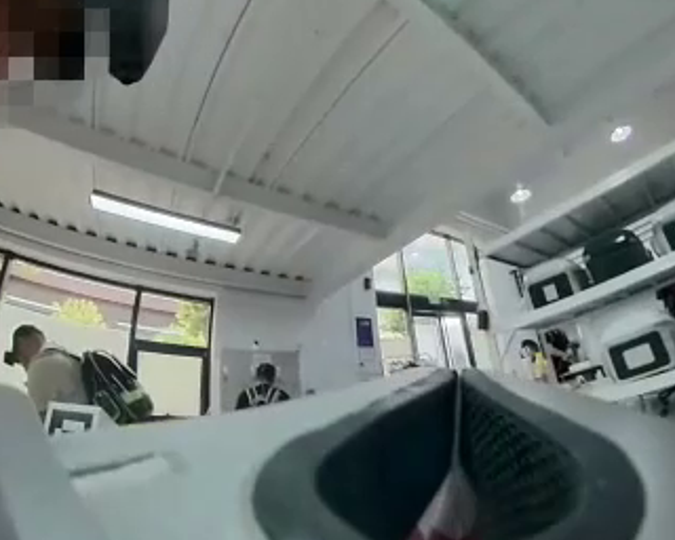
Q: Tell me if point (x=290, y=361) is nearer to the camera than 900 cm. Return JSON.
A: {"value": true}
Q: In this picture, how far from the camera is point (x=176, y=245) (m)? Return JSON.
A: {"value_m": 4.047}
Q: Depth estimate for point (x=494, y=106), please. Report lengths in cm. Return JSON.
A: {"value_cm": 191.3}
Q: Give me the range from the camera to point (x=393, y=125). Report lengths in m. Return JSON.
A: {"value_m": 2.179}
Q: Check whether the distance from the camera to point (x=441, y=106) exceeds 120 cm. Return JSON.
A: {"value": true}
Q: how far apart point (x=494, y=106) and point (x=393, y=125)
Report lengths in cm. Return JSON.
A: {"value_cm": 77.8}
